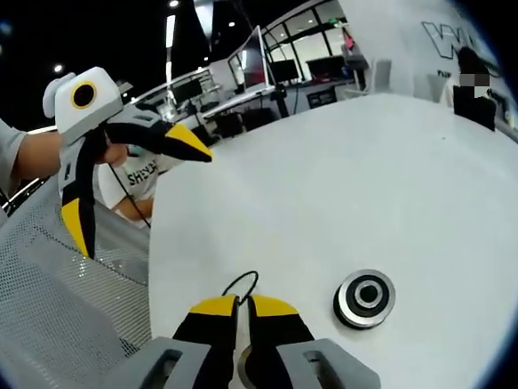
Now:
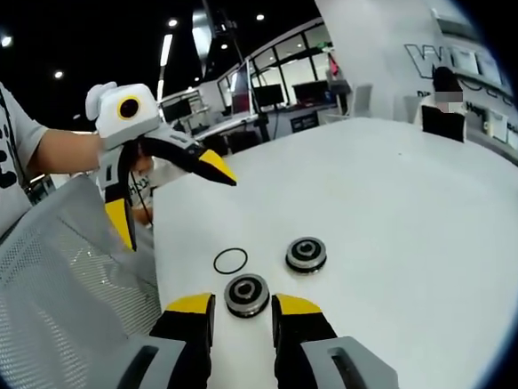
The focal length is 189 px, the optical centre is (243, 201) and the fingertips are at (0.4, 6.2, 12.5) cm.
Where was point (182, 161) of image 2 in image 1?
[149, 142]
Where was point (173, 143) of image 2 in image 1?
[137, 124]
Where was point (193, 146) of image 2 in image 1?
[159, 123]
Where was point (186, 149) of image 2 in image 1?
[151, 127]
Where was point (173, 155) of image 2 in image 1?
[140, 137]
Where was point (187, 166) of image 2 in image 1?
[154, 146]
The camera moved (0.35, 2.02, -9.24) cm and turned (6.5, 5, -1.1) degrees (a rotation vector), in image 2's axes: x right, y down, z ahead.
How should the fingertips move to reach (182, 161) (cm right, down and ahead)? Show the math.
In image 1: (149, 142)
Lens distortion: noticeable, but triangulation still works here
Without the rotation = (149, 142) rotated by (-6.5, -5, 1.1) degrees = (132, 161)
Disparity in x = 132 - 182 = -50 px
Pixels from centre = 132 - 243 = -111 px
Depth = (focal length * move right - pixels from centre * move ahead) / disparity = (189 * 0.35 - (-111) * (-9.24)) / (-50) = (66.15 - 1025.64) / (-50) = -959.49 / (-50) = 19.2 cm
Right of the camera ≈ -6.6 cm
Down from the camera ≈ -4.3 cm
From the fingertips = (right, down, depth) - fingertips = (-6.6, -4.3, 19.2) - (0.4, 6.2, 12.5) = (-7.0, -10.5, 6.7) cm
Between the fingers? no
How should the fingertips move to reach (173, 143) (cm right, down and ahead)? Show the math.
In image 1: (137, 124)
Lens distortion: too large to triangulate
Estimated depth ≈ 19.6 cm
Right of the camera ≈ -7.9 cm
Down from the camera ≈ -6.5 cm
From the fingertips = (right, down, depth) - fingertips = (-7.9, -6.5, 19.6) - (0.4, 6.2, 12.5) = (-8.3, -12.7, 7.1) cm
Between the fingers? no
